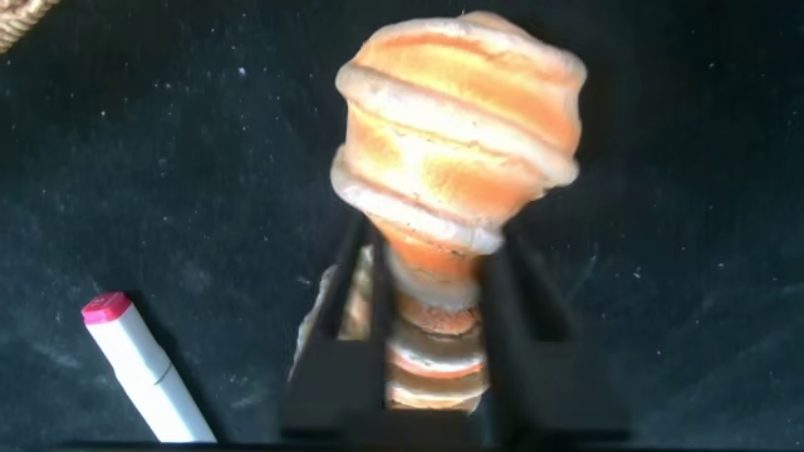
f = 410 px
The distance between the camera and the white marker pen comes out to 158 mm.
